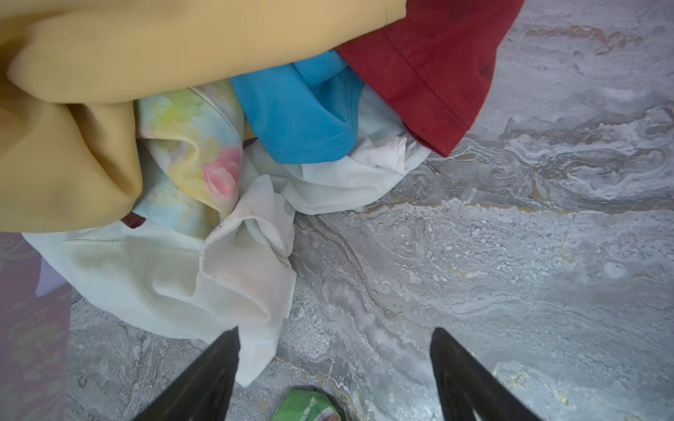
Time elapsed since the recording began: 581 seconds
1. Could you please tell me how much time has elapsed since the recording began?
581 seconds have elapsed since the recording began.
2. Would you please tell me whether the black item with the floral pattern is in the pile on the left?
The item with the floral pattern in the pile is not black but pale, with yellow, pink and bluish tones.
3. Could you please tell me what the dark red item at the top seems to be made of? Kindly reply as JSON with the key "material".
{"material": "fabric"}
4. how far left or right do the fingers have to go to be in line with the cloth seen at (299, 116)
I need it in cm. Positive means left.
2.1
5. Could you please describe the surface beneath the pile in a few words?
Grey marble-patterned surface
